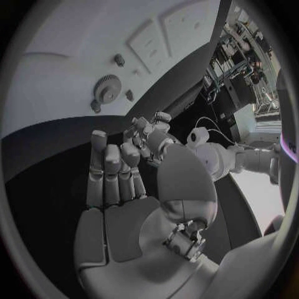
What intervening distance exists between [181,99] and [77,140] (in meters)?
0.977

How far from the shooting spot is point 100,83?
0.122 m

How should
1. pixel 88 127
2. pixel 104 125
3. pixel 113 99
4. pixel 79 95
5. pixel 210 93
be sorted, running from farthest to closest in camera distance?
pixel 210 93 > pixel 104 125 > pixel 88 127 > pixel 113 99 > pixel 79 95

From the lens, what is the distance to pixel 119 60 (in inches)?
4.03

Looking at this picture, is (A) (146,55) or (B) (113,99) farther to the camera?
(B) (113,99)

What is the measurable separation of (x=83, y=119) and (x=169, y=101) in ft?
1.787

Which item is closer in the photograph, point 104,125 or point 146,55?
point 146,55

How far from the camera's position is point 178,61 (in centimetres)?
19.4

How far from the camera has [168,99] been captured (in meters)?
0.527

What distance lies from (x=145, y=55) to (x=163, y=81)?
17.2 cm

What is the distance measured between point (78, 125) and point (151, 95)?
283 mm

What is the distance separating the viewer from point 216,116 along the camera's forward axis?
6.408 ft

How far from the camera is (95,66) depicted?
0.304 feet

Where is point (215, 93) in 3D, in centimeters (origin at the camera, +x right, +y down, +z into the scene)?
(79.5, -52.4, 70.7)

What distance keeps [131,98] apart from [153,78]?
90mm

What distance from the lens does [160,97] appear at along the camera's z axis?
405 millimetres

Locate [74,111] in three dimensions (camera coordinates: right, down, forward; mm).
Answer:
(-152, -64, 131)

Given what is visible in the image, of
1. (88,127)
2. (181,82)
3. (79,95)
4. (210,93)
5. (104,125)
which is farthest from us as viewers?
(210,93)

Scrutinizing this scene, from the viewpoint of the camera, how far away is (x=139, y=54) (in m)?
0.118

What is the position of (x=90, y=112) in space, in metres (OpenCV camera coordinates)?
(-0.140, -0.074, 0.175)

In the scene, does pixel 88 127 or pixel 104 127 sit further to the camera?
pixel 104 127

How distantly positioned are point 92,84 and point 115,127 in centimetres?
26.3

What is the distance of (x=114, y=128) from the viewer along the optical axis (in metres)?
0.374
